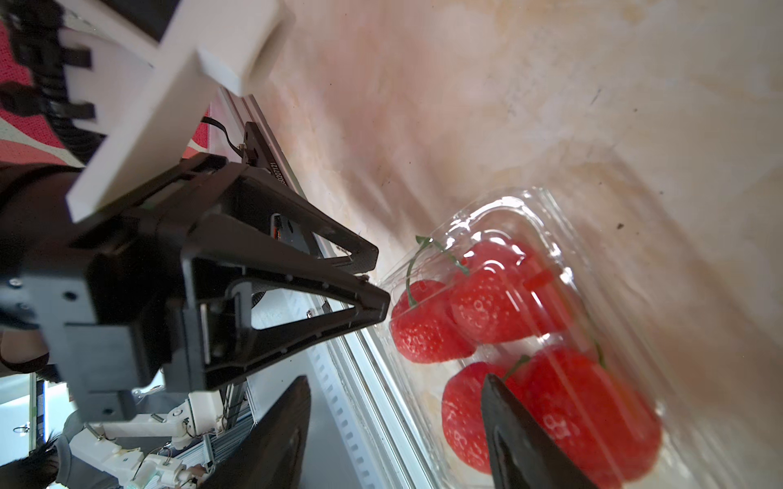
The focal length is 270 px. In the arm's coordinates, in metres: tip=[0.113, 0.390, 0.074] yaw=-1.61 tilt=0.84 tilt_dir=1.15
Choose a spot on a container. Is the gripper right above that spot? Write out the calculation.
Container: at (523, 301)
Spot straight below the gripper: (456, 351)
Gap right in the image ≈ 0.024 m
Gap up in the image ≈ 0.027 m
Image right, in the arm's axes = (cos(yaw), sin(yaw)) = (cos(-1.61), sin(-1.61)) = (-0.039, -0.999)
Image up, in the arm's axes = (-sin(yaw), cos(yaw)) = (0.999, -0.039)
Move = gap right × image right + gap up × image up = 0.024 × (-0.039, -0.999) + 0.027 × (0.999, -0.039) = (0.026, -0.025) m
Target = tip + move = (0.113, 0.390) + (0.026, -0.025) = (0.139, 0.365) m
Length of the move = √(0.026² + (-0.025)²) = 0.036 m
Lined up (within 0.02 m)? 0.036 ≥ 0.02, so no
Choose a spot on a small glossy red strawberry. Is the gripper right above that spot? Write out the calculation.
Small glossy red strawberry: at (461, 408)
Spot straight below the gripper: (456, 351)
Gap right in the image ≈ 0.009 m
Gap up in the image ≈ -0.018 m
Image right, in the arm's axes = (cos(yaw), sin(yaw)) = (cos(-1.61), sin(-1.61)) = (-0.039, -0.999)
Image up, in the arm's axes = (-sin(yaw), cos(yaw)) = (0.999, -0.039)
Move = gap right × image right + gap up × image up = 0.009 × (-0.039, -0.999) + (-0.018) × (0.999, -0.039) = (-0.018, -0.008) m
Target = tip + move = (0.113, 0.390) + (-0.018, -0.008) = (0.095, 0.382) m
Length of the move = √((-0.018)² + (-0.008)²) = 0.01970 m
Lined up (within 0.02 m)? 0.01970 < 0.02, so yes
